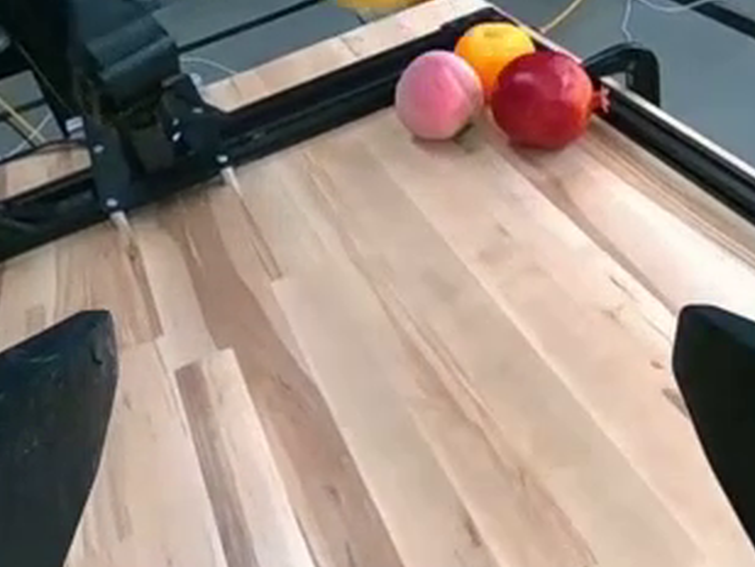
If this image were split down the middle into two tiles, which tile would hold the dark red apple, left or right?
Right
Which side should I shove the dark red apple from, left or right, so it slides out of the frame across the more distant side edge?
Right
